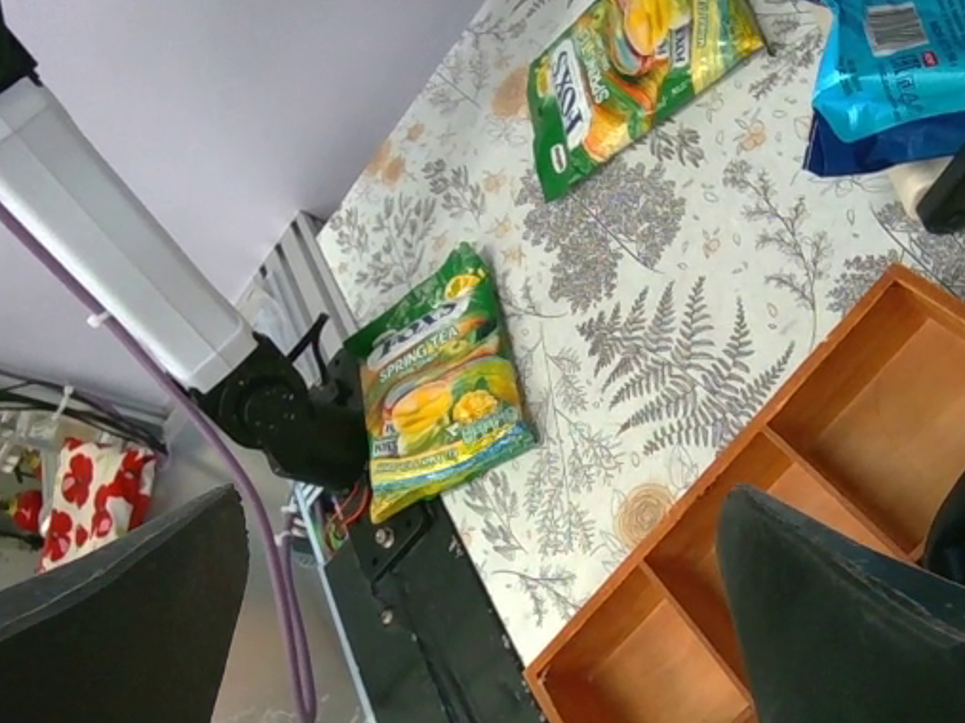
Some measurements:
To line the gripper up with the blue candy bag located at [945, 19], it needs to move 191 mm to the right.
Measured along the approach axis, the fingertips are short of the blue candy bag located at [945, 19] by 256 mm.
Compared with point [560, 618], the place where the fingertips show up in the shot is higher.
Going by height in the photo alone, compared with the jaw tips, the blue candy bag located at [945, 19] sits higher.
